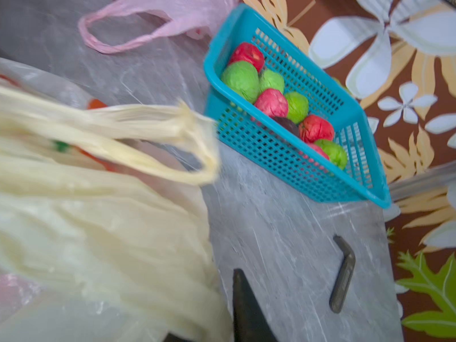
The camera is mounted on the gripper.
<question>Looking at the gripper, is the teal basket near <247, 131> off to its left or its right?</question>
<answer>right</answer>
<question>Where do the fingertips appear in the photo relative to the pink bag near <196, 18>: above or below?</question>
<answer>below</answer>
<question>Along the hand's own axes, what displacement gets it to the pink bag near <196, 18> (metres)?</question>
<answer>0.038 m to the left; 0.152 m up; 0.300 m forward</answer>
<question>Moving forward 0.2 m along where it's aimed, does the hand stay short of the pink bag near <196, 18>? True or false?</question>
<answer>true</answer>
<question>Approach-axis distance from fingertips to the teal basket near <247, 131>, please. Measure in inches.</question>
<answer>8.5 in</answer>
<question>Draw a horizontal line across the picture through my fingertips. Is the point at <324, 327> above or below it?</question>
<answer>below</answer>
